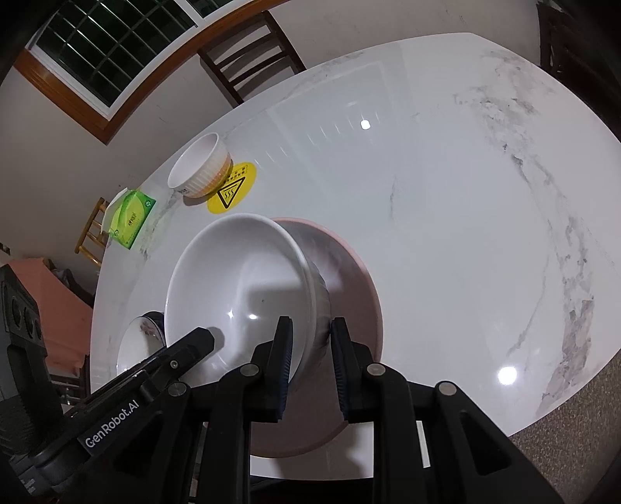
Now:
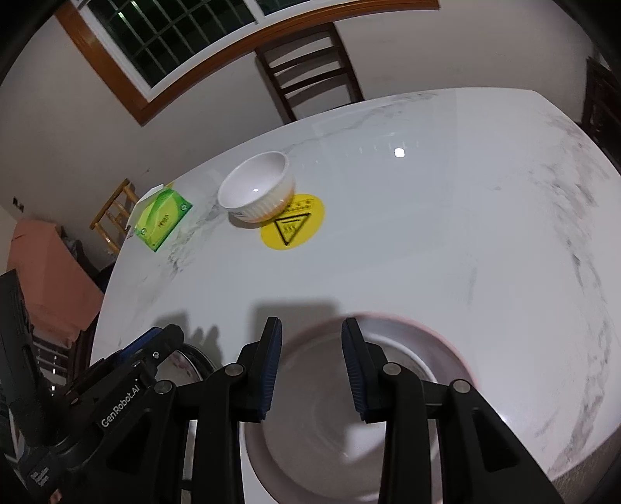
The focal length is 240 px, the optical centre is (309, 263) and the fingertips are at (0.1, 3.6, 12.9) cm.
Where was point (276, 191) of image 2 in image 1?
[211, 164]
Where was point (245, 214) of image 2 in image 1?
[188, 189]
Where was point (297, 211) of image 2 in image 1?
[234, 179]
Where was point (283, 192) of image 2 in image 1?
[218, 163]
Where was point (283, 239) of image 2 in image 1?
[224, 204]
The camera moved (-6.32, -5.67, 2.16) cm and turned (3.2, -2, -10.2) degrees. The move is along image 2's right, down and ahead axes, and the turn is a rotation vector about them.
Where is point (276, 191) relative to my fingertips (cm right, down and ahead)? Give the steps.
In image 1: (211, 164)
Lens distortion: too large to triangulate
Estimated depth: about 29.1 cm
Right of the camera: about -4.2 cm
Down from the camera: about -9.1 cm
Offset = (right, down, depth) - fingertips = (-4.2, -9.1, 29.1) - (0.1, 3.6, 12.9) = (-4.3, -12.7, 16.2) cm
Is that point where the fingertips would close? no
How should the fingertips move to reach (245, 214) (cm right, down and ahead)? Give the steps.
In image 1: (188, 189)
Lens distortion: too large to triangulate
Estimated depth: about 30.5 cm
Right of the camera: about -8.5 cm
Down from the camera: about -6.6 cm
Offset = (right, down, depth) - fingertips = (-8.5, -6.6, 30.5) - (0.1, 3.6, 12.9) = (-8.6, -10.2, 17.6) cm
Is that point where the fingertips would close? no
